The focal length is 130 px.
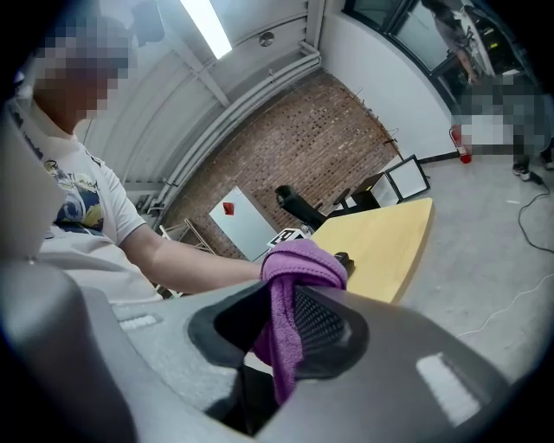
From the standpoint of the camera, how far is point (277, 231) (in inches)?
64.55

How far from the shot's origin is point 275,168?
1.956 meters

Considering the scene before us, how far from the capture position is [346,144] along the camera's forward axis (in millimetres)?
1786

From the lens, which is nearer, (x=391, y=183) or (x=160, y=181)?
(x=391, y=183)

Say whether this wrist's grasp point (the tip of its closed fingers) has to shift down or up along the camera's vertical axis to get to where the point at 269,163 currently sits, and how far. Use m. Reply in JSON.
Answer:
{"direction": "up", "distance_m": 0.926}

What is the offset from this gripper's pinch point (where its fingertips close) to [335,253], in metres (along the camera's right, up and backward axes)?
(0.215, -0.071, -0.354)

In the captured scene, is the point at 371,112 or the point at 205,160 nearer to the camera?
the point at 371,112

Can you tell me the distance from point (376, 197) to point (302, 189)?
3.427 ft

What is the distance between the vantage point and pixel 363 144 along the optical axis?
1749 mm

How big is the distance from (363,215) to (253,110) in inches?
91.86

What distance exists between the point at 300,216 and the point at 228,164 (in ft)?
4.977

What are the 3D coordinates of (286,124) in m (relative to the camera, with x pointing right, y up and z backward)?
(0.101, 1.523, -1.816)

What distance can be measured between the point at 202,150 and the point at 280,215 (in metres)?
1.630

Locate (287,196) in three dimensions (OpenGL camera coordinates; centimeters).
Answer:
(7.4, 20.8, -117.2)

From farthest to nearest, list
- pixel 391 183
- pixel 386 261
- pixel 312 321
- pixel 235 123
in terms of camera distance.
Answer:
pixel 235 123 → pixel 391 183 → pixel 386 261 → pixel 312 321

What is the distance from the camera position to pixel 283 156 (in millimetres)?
1911

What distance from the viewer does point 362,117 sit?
166.0 centimetres

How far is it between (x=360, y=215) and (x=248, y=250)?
4.371 ft

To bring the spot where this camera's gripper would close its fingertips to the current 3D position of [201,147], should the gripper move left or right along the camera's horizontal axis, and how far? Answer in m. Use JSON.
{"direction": "left", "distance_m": 1.195}

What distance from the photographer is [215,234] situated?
7.332 feet

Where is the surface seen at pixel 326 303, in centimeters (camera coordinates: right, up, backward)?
(2.9, -5.1, -6.9)

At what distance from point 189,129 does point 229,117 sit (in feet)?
2.247

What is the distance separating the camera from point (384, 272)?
0.239m

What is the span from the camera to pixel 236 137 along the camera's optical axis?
6.281 feet

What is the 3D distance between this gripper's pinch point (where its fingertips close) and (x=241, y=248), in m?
1.565

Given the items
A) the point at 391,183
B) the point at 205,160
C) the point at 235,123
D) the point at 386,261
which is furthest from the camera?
the point at 205,160
